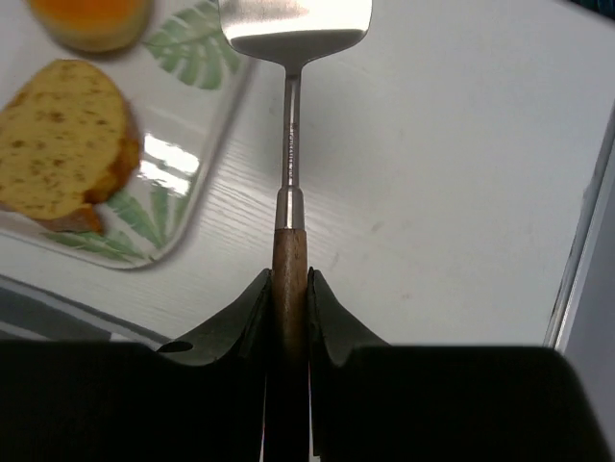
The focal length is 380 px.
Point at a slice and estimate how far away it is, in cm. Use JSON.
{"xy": [69, 141], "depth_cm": 25.3}
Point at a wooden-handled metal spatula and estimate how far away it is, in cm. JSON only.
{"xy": [286, 33], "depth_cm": 13.8}
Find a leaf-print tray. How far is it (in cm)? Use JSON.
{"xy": [180, 79], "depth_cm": 28.8}
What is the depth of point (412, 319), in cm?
30.0
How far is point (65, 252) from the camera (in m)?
0.27
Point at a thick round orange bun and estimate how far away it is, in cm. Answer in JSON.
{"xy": [94, 26], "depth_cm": 25.1}
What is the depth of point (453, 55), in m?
0.32
